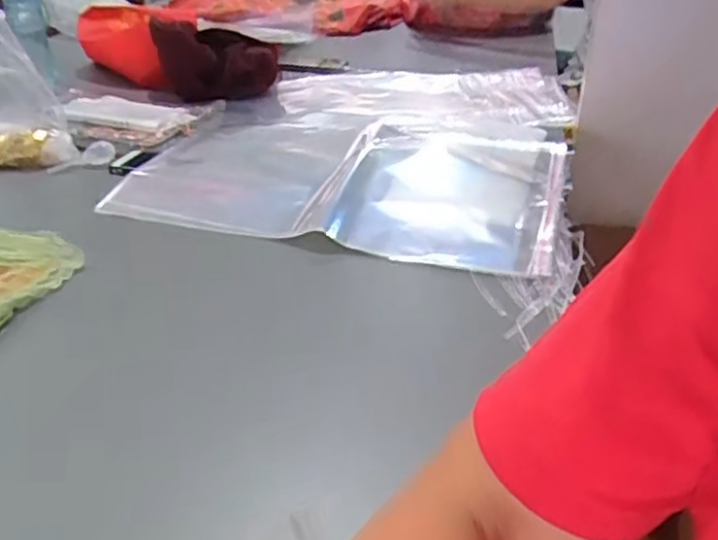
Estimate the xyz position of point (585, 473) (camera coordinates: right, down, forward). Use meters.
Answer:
(0.090, 0.080, 0.267)

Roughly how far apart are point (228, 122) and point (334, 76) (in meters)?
0.296

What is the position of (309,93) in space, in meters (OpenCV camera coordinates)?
(-0.089, -0.313, 1.201)

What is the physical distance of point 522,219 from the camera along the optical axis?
2.572ft

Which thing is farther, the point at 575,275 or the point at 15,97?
the point at 15,97

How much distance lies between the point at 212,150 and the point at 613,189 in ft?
1.998

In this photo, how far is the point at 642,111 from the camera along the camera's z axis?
102.9 centimetres

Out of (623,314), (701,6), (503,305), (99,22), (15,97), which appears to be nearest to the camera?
(623,314)

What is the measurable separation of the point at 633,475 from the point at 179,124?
2.989ft

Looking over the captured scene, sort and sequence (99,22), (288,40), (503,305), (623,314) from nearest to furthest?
(623,314) < (503,305) < (99,22) < (288,40)

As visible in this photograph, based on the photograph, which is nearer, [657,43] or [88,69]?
[657,43]

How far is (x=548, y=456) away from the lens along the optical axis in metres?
0.270

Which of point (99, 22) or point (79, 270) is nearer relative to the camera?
point (79, 270)

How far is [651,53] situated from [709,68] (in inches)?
4.19

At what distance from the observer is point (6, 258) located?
27.78 inches

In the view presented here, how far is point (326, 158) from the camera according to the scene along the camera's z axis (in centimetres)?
94.6

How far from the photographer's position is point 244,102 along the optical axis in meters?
1.132

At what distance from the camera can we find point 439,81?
50.50 inches

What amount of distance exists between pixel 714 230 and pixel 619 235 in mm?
855

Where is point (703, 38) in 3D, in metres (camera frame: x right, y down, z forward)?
(0.522, -0.350, 1.021)

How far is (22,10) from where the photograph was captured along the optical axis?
1062mm

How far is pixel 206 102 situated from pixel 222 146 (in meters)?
0.199

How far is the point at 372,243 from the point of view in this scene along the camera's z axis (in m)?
0.777
